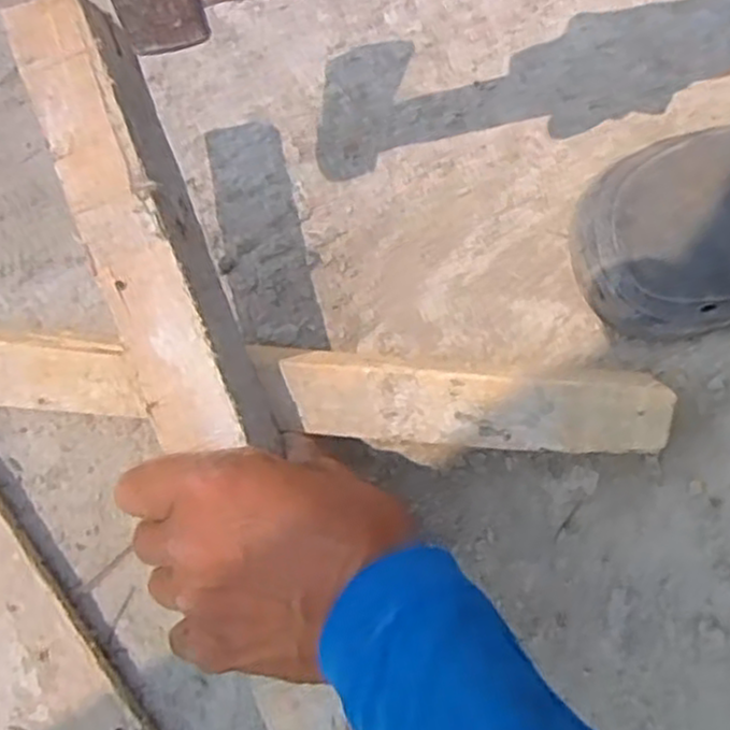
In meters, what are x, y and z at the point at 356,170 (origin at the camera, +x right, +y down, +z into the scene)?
(-0.005, -0.123, 0.491)

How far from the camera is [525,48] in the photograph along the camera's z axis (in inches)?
19.85

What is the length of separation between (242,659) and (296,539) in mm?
53

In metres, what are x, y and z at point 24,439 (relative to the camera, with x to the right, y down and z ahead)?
(-0.190, 0.040, 0.464)

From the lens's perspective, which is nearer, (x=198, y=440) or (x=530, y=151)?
(x=198, y=440)

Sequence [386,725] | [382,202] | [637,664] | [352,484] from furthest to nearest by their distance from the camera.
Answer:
1. [382,202]
2. [637,664]
3. [352,484]
4. [386,725]

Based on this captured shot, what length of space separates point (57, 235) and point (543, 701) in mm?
390

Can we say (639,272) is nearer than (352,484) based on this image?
No

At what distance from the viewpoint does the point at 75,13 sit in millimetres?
337

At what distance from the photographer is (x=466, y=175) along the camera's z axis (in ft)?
1.585

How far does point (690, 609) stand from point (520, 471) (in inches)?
4.26

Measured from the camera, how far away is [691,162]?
0.429 metres

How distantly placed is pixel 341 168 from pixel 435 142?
62mm

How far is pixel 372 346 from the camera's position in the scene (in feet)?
1.499

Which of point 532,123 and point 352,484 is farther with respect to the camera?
point 532,123

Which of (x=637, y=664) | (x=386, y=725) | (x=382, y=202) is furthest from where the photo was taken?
(x=382, y=202)

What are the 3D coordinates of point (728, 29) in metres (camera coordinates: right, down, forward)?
(0.241, -0.223, 0.494)

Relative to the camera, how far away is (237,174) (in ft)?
1.631

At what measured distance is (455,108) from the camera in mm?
496

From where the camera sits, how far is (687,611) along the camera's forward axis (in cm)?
40.2

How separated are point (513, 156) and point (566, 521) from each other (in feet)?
0.733

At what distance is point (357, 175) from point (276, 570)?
0.268m

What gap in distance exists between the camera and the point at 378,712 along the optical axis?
271 millimetres
